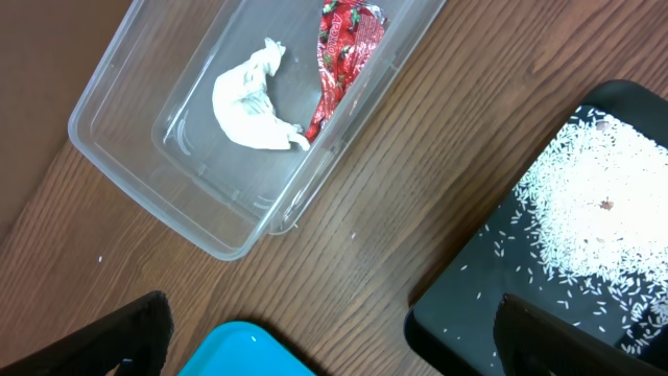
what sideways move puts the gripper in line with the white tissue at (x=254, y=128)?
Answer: Left: 7.2 centimetres.
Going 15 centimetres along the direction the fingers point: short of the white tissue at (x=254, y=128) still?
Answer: Yep.
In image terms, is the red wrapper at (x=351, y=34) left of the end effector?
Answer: Nope.
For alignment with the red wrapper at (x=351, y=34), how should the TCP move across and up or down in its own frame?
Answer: Right: 1.6 centimetres, then up: 6.9 centimetres.
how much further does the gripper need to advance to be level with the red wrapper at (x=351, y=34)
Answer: Approximately 25.0 centimetres.
